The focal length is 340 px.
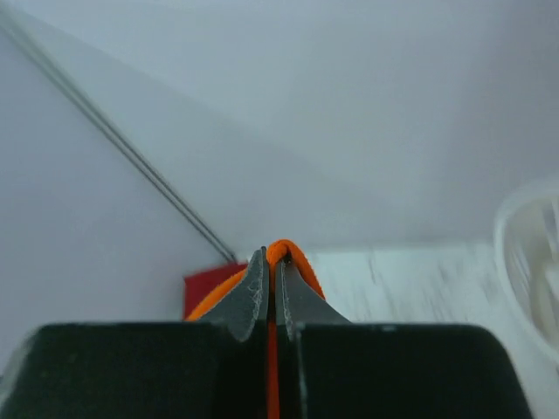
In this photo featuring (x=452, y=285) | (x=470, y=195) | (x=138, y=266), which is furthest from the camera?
(x=138, y=266)

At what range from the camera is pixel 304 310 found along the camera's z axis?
0.272 ft

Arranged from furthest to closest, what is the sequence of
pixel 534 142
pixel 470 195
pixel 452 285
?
pixel 452 285, pixel 470 195, pixel 534 142

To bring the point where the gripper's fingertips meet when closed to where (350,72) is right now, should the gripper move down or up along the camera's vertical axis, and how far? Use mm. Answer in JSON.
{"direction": "up", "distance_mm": 236}

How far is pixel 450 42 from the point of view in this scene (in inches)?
17.52

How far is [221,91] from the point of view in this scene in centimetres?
66.3

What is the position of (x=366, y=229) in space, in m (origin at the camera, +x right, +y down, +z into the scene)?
(0.204, 0.043, 0.789)

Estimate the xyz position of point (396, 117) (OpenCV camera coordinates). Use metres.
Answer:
(0.192, -0.152, 0.554)

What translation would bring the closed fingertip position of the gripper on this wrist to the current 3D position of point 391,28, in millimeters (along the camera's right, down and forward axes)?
(157, -269, 312)

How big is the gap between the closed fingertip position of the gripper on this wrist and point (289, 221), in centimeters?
74.3

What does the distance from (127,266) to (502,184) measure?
0.871 metres

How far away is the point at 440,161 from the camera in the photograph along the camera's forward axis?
58.0 centimetres

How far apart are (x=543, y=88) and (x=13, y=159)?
3.190ft

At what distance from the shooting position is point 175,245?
102.7 centimetres

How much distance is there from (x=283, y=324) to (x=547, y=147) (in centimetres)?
58.3

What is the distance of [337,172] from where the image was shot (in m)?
0.697

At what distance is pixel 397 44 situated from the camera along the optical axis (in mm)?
474

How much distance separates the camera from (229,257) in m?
1.159

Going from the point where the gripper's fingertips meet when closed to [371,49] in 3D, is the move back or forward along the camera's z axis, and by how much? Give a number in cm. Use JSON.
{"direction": "forward", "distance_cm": 34.3}

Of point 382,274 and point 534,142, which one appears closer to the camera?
point 534,142

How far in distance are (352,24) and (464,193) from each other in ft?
1.151

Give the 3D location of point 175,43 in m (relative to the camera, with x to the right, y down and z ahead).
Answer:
(-0.190, -0.309, 0.625)

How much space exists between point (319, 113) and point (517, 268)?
0.396 metres

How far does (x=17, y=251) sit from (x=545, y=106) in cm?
98.9

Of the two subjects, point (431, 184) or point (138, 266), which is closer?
point (431, 184)

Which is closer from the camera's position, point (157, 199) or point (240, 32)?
point (240, 32)

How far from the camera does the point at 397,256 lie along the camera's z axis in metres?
0.781
